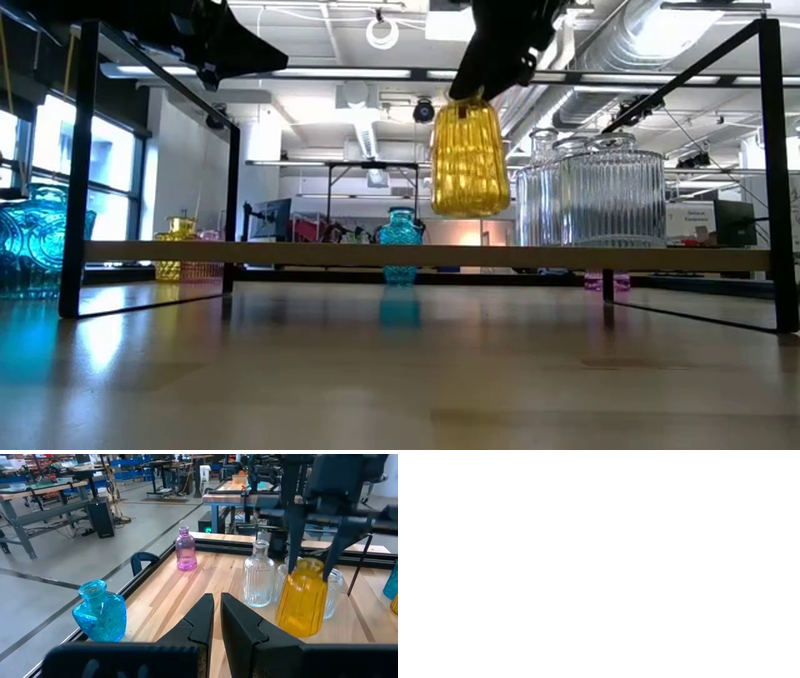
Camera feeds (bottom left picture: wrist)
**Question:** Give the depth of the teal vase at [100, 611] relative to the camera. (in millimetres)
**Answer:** approximately 347 millimetres

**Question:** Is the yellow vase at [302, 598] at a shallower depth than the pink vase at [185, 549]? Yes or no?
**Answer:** yes

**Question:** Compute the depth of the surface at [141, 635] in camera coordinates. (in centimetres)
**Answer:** approximately 41.7 centimetres

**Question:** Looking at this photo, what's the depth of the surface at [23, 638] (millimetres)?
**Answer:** approximately 1648 millimetres

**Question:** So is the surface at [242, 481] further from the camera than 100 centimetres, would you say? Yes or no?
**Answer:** yes

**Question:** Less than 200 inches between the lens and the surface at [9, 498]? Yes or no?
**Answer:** yes

